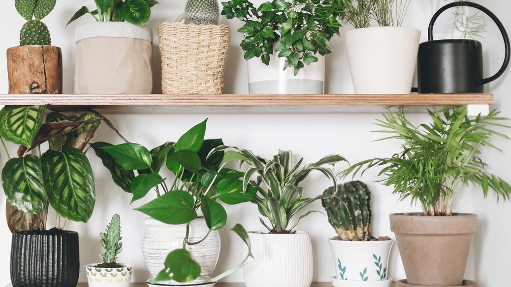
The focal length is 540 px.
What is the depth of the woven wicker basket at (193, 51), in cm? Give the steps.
Endpoints: (181, 16), (181, 94)
Physical size ≈ 17.1 cm
Size in the image = 94 - 16 = 78 px
Depth = focal length * physical size / size in the image = 540 * 17.1 / 78 = 118.4 cm
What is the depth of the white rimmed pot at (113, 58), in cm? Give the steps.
Endpoints: (75, 58), (152, 58)
Physical size ≈ 16.7 cm
Size in the image = 152 - 75 = 77 px
Depth = focal length * physical size / size in the image = 540 * 16.7 / 77 = 117.1 cm
